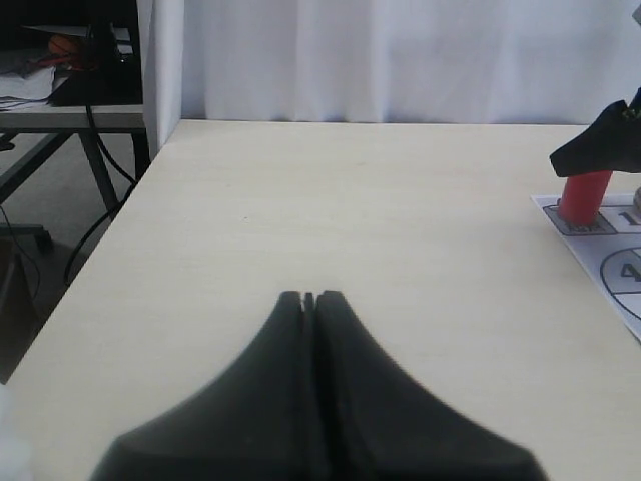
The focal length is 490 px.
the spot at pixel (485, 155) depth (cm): 59.4
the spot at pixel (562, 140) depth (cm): 62.3
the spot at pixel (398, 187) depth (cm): 53.5
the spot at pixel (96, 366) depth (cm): 34.6
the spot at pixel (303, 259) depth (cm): 43.6
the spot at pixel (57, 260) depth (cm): 147.1
